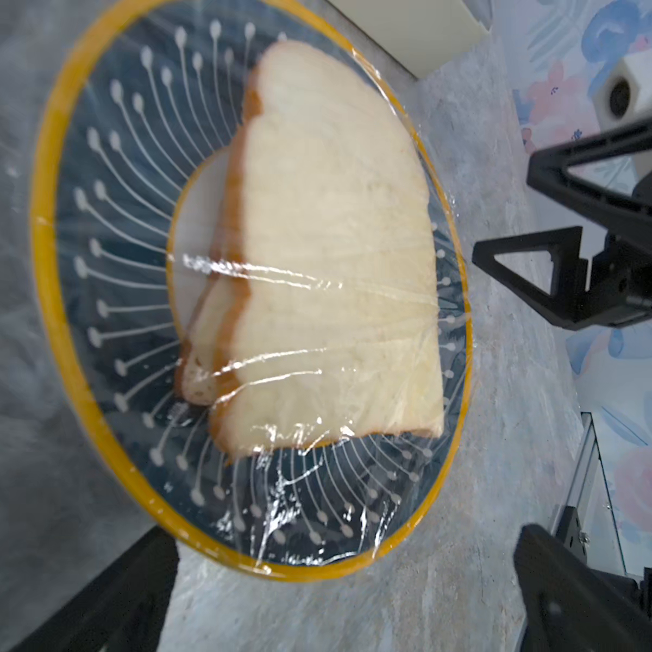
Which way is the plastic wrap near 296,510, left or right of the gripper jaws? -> Left, as far as I can tell.
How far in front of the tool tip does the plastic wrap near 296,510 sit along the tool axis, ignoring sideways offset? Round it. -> That'd be 1 in.
